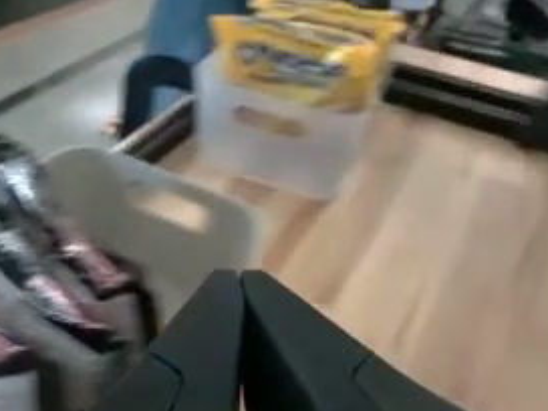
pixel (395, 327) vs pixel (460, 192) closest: pixel (395, 327)
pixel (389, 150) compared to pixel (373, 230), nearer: pixel (373, 230)
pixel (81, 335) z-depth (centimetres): 23.7
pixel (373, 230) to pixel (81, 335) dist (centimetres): 31.8
